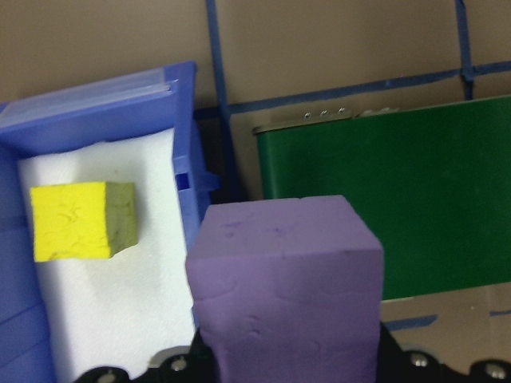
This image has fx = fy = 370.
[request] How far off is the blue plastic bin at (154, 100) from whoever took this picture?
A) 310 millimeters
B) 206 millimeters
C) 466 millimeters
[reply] A
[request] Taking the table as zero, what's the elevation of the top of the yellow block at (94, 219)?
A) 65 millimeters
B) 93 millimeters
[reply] B
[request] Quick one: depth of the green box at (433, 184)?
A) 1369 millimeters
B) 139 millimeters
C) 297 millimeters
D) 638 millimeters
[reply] C
